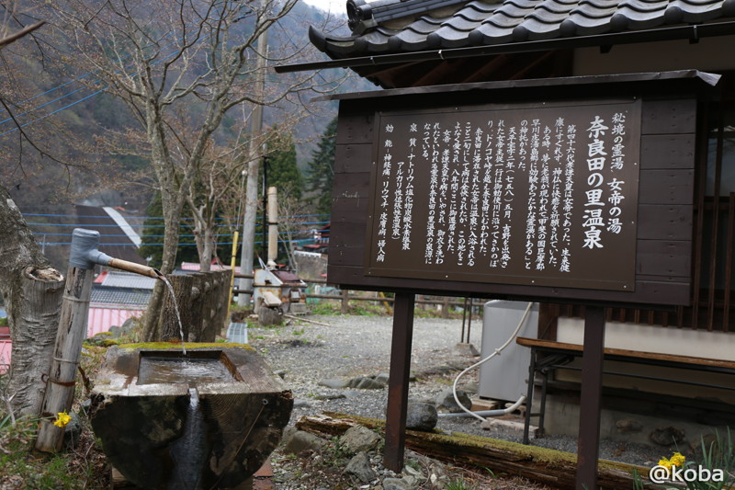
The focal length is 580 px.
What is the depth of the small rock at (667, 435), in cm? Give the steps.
Edge pixels: (649, 439), (685, 433)
Actual span ≈ 33.4 cm
Span in the image = √((685 - 649)² + (439 - 433)²) = 36 px
Distance = focal length · actual span / span in the image = 580 · 33.4 / 36 = 538.1 cm
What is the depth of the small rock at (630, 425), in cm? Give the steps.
Edge pixels: (615, 427), (642, 424)
Actual span ≈ 26.0 cm
Span in the image = √((642 - 615)² + (427 - 424)²) = 27 px
Distance = focal length · actual span / span in the image = 580 · 26.0 / 27 = 558.5 cm
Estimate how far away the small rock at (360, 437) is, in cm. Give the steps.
Edge pixels: (339, 439), (381, 439)
Actual span ≈ 31.4 cm
Span in the image = 381 - 339 = 42 px
Distance = focal length · actual span / span in the image = 580 · 31.4 / 42 = 433.6 cm
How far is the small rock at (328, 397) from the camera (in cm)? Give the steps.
Edge pixels: (314, 398), (346, 396)
Actual span ≈ 39.3 cm
Span in the image = √((346 - 314)² + (398 - 396)²) = 32 px
Distance = focal length · actual span / span in the image = 580 · 39.3 / 32 = 712.3 cm
